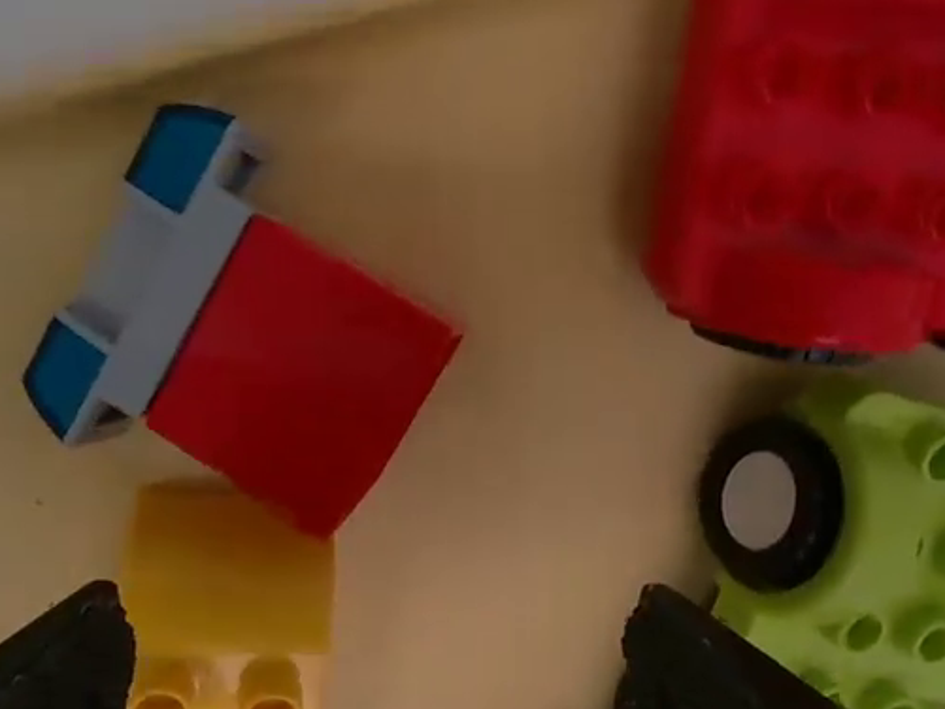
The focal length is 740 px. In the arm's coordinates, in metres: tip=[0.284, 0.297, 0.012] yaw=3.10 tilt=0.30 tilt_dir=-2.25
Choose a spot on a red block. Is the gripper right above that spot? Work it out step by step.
Red block: pixel (304, 370)
Spot straight below the gripper: (347, 537)
Offset right in the picture: about -0.007 m
Offset up in the picture: about 0.032 m
Picture right, in the arm's axes = (cos(yaw), sin(yaw)) = (cos(3.10), sin(3.10)) = (-0.999, 0.042)
Picture up, in the arm's axes = (-sin(yaw), cos(yaw)) = (-0.042, -0.999)
Move = offset right * picture right + offset up * picture up = -0.007 * (-0.999, 0.042) + 0.032 * (-0.042, -0.999) = (0.006, -0.032) m
Target = tip + move = (0.284, 0.297) + (0.006, -0.032) = (0.290, 0.265) m
Distance to move = sqrt(0.006^2 + (-0.032)^2) = 0.033 m
Lined up (within 0.02 m)? 0.033 >= 0.02, so no
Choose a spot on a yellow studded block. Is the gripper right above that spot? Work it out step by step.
Yellow studded block: pixel (229, 587)
Spot straight below the gripper: (347, 537)
Offset right in the picture: about -0.019 m
Offset up in the picture: about -0.004 m
Picture right, in the arm's axes = (cos(yaw), sin(yaw)) = (cos(3.10), sin(3.10)) = (-0.999, 0.042)
Picture up, in the arm's axes = (-sin(yaw), cos(yaw)) = (-0.042, -0.999)
Move = offset right * picture right + offset up * picture up = -0.019 * (-0.999, 0.042) + (-0.004) * (-0.042, -0.999) = (0.019, 0.003) m
Target = tip + move = (0.284, 0.297) + (0.019, 0.003) = (0.303, 0.300) m
Distance to move = sqrt(0.019^2 + 0.003^2) = 0.019 m
Lined up (within 0.02 m)? 0.019 < 0.02, so yes
